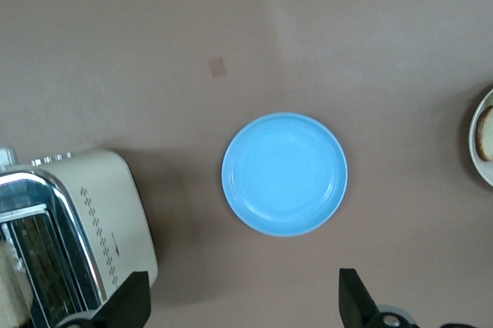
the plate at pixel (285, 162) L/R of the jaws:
right
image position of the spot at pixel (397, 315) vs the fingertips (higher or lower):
lower
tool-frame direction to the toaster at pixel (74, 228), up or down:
down
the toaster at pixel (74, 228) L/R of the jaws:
left
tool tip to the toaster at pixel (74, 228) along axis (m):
0.190
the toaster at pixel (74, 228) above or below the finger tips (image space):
above
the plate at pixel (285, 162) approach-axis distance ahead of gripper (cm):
35.7
